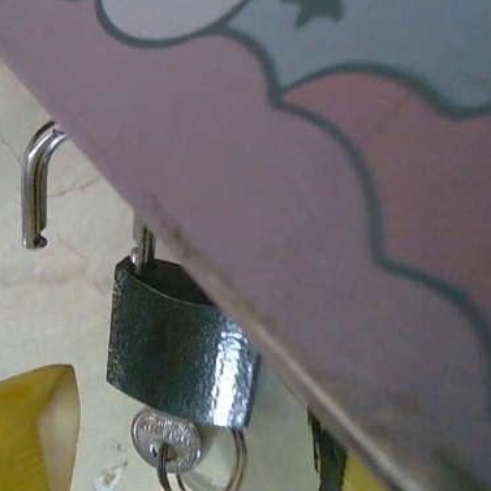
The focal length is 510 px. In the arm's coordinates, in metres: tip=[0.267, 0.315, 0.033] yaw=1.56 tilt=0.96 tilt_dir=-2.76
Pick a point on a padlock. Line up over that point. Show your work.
Padlock: pixel (180, 345)
Spot straight below the gripper: (197, 389)
Offset right in the picture ≈ 0.001 m
Offset up in the picture ≈ 0.007 m
Picture right, in the arm's axes = (cos(yaw), sin(yaw)) = (cos(1.56), sin(1.56)) = (0.011, 1.000)
Picture up, in the arm's axes = (-sin(yaw), cos(yaw)) = (-1.000, 0.011)
Move = offset right × picture right + offset up × picture up = 0.001 × (0.011, 1.000) + 0.007 × (-1.000, 0.011) = (-0.007, 0.001) m
Goal = tip + move = (0.267, 0.315) + (-0.007, 0.001) = (0.260, 0.316) m
Length of the move = √((-0.007)² + 0.001²) = 0.007 m
Lined up already (within 0.02 m)? 0.007 < 0.02, so yes
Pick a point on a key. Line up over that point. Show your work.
Key: pixel (168, 439)
Spot straight below the gripper: (197, 389)
Offset right in the picture ≈ -0.016 m
Offset up in the picture ≈ -0.009 m
Picture right, in the arm's axes = (cos(yaw), sin(yaw)) = (cos(1.56), sin(1.56)) = (0.011, 1.000)
Picture up, in the arm's axes = (-sin(yaw), cos(yaw)) = (-1.000, 0.011)
Move = offset right × picture right + offset up × picture up = -0.016 × (0.011, 1.000) + (-0.009) × (-1.000, 0.011) = (0.009, -0.016) m
Goal = tip + move = (0.267, 0.315) + (0.009, -0.016) = (0.276, 0.299) m
Length of the move = √(0.009² + (-0.016)²) = 0.018 m
Lined up already (within 0.02 m)? 0.018 < 0.02, so yes
